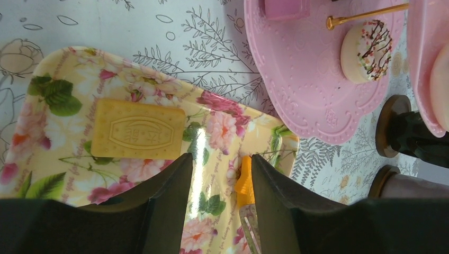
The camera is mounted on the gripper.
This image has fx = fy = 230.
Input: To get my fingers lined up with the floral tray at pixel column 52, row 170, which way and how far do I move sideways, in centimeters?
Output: 9.7 cm to the left
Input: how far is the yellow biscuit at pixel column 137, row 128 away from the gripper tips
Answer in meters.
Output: roughly 0.057 m
